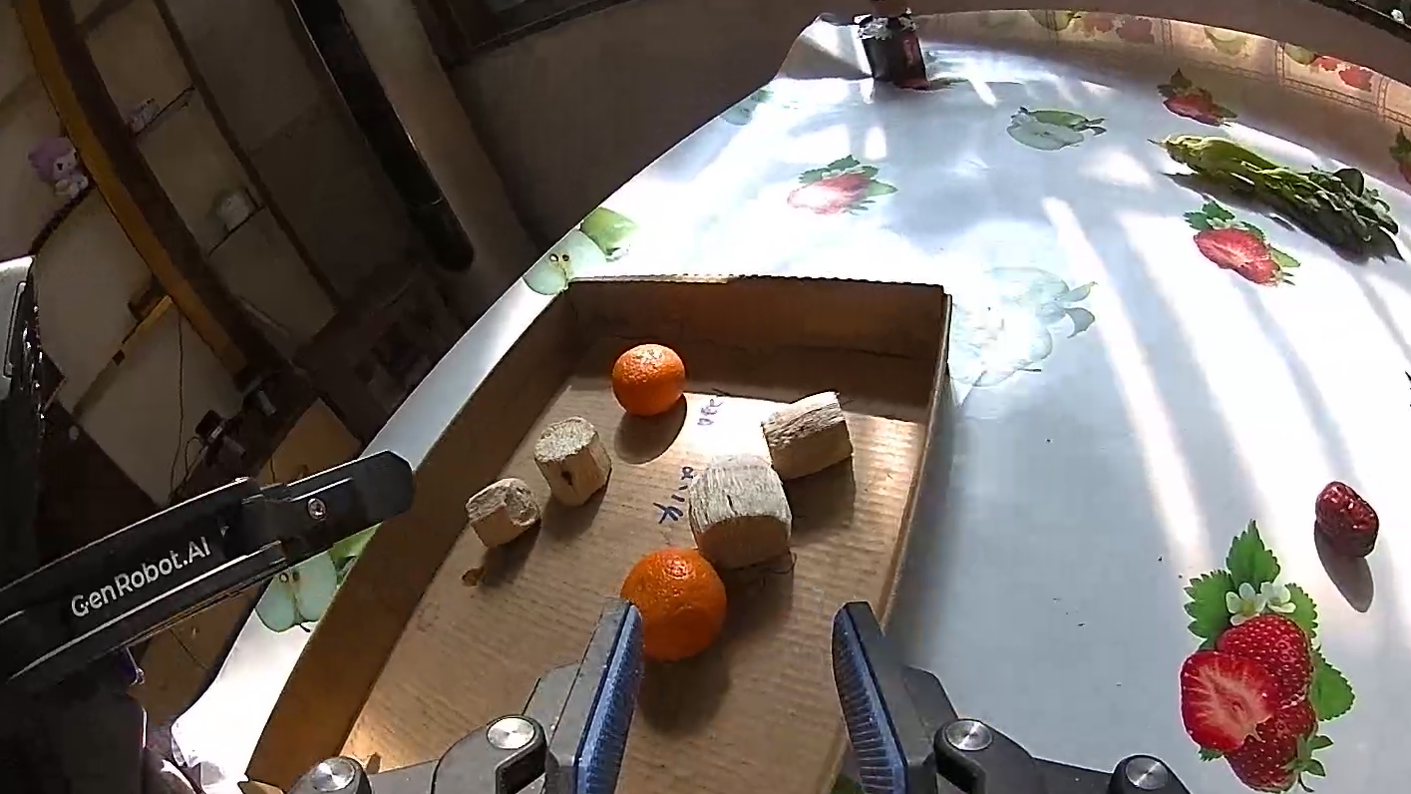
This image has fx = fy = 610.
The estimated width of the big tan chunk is 1.3 in.
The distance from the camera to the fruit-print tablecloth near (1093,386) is 8.8 in.
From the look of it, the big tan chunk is 7.7 in from the camera.
